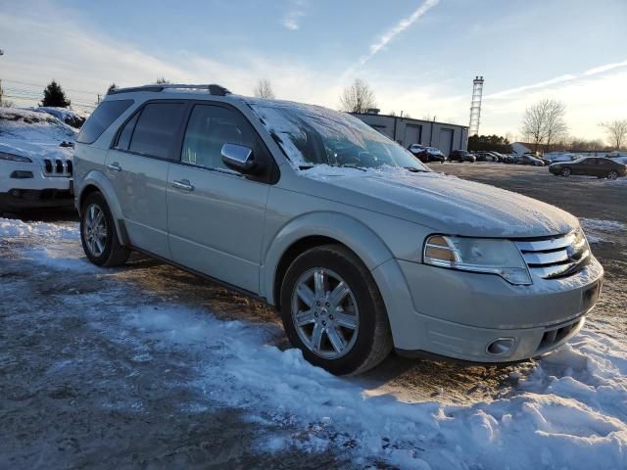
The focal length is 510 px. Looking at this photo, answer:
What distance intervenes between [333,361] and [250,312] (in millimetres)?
1294

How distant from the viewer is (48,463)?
2.19 metres

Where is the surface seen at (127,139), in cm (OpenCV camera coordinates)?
(-174, -90, 477)

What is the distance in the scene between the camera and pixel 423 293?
2678 millimetres

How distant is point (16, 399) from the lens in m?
2.65

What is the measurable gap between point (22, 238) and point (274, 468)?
540 centimetres

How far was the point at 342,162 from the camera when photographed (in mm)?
3727

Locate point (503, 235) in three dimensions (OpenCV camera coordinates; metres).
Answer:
(1.01, 0.00, 2.69)

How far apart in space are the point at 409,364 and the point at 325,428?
1072mm

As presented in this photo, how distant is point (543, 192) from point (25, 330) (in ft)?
61.1

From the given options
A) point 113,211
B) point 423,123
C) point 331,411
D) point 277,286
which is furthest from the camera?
point 423,123

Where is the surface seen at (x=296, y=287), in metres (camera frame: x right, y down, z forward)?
(-0.11, 0.33, 3.23)

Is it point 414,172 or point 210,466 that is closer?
point 210,466

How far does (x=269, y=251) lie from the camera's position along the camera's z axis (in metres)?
3.37

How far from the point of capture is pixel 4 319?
370cm

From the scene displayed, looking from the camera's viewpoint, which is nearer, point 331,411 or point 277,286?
point 331,411

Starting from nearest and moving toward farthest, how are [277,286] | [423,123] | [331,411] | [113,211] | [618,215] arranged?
[331,411] → [277,286] → [113,211] → [618,215] → [423,123]

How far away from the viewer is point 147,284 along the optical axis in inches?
188

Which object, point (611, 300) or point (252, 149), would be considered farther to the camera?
point (611, 300)

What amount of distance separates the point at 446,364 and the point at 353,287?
3.54 ft

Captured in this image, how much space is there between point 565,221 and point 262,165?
2002mm

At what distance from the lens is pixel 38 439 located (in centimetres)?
234

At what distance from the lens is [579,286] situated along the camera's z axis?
9.41 feet
